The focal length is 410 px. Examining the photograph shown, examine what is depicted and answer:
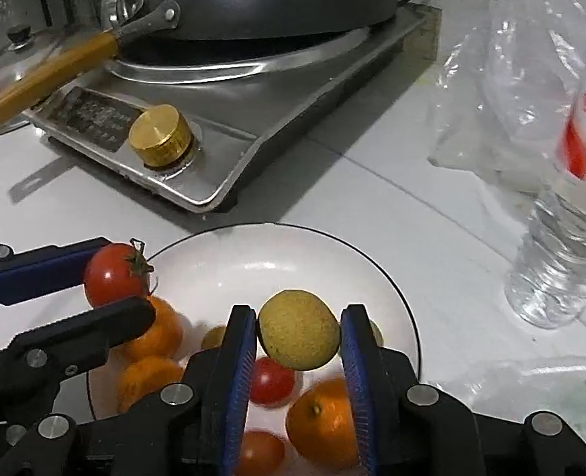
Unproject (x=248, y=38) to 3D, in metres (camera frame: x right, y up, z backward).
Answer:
(-0.040, 0.175, -0.332)

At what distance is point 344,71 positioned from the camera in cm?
31.2

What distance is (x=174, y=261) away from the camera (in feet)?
0.837

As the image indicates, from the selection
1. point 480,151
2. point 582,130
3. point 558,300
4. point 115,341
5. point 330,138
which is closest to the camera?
point 115,341

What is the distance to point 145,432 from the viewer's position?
6.9 cm

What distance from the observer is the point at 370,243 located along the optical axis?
29.3 centimetres

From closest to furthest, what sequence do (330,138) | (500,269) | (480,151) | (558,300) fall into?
(558,300), (500,269), (480,151), (330,138)

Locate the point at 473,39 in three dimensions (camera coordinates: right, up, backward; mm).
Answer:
(141, 152, -272)

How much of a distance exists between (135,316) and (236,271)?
5.05 inches

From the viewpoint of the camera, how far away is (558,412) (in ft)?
0.561

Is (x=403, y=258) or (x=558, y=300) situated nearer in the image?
(x=558, y=300)

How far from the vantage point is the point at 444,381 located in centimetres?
21.6

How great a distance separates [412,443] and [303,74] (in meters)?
0.290

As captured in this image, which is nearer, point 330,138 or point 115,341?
point 115,341

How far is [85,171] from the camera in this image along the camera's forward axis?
0.375m

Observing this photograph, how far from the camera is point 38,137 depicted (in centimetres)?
43.6

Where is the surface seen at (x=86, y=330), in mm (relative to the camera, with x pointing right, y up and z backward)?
(-68, -32, -123)

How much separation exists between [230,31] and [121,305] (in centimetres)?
28.3

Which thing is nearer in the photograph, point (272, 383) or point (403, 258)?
point (272, 383)

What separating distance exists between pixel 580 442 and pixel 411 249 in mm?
233

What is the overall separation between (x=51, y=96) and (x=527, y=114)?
1.380 feet

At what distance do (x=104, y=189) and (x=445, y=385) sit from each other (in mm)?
322

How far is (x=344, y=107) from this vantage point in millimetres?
425
